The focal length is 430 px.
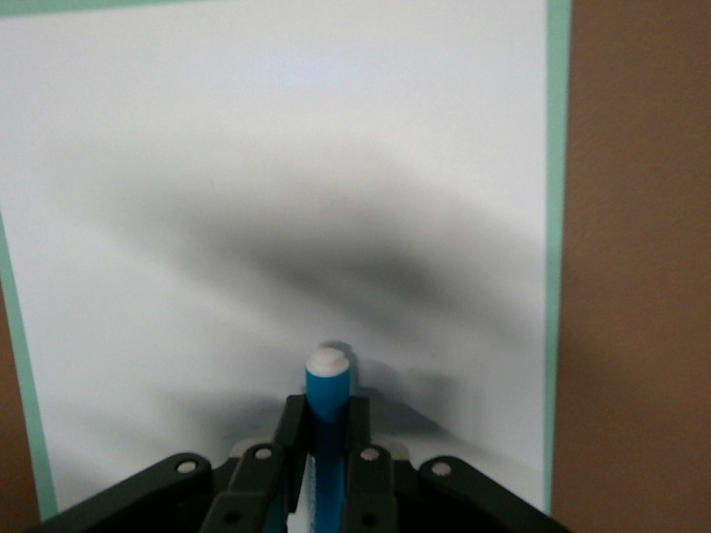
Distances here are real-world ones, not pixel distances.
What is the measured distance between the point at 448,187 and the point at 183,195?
0.327ft

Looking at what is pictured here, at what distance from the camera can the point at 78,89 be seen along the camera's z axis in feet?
0.521

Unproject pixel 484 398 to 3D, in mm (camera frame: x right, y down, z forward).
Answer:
(50, 52, 170)

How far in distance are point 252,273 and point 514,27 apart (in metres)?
0.130

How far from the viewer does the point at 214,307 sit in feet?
0.555

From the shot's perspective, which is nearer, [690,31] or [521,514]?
[521,514]

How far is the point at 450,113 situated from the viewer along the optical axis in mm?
154

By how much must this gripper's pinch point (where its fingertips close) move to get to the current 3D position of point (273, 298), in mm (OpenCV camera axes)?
(-22, -48, 4)

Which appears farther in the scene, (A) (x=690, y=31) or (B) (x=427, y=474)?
(A) (x=690, y=31)

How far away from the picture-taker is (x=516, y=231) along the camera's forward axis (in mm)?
160

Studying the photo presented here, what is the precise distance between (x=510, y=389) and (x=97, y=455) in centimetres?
17.5

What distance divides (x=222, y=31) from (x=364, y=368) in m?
0.136

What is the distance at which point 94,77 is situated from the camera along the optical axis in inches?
6.22

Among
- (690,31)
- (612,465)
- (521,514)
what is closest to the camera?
(521,514)

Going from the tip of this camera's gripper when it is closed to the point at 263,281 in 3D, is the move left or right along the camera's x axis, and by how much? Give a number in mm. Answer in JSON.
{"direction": "left", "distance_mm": 26}

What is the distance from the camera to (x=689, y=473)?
0.173 metres

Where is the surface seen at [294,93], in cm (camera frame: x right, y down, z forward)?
(-2.3, -6.3, 15.6)

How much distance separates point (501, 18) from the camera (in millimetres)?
149

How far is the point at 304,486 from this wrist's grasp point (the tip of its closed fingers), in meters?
0.035

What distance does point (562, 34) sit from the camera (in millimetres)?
149

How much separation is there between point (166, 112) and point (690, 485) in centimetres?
25.4

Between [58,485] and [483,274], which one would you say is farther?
[58,485]

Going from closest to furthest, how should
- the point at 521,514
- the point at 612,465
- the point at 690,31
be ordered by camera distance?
the point at 521,514, the point at 690,31, the point at 612,465

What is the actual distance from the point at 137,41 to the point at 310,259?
101 mm

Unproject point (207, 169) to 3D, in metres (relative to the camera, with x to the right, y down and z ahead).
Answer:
(-0.057, -0.037, 0.161)

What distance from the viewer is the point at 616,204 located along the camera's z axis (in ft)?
0.519

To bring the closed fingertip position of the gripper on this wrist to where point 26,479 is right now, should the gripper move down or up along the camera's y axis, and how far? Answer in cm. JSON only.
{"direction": "down", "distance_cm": 3.2}
